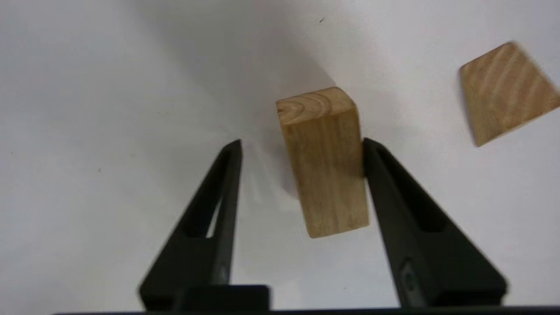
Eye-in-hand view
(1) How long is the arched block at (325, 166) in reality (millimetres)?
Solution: 68mm.
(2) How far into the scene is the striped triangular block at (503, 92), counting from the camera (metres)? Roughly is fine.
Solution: 0.12m.
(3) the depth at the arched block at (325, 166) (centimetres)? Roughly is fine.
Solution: 12cm.
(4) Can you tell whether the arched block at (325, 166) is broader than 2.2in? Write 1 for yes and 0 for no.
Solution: 0
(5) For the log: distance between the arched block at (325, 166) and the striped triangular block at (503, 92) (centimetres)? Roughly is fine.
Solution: 8cm.
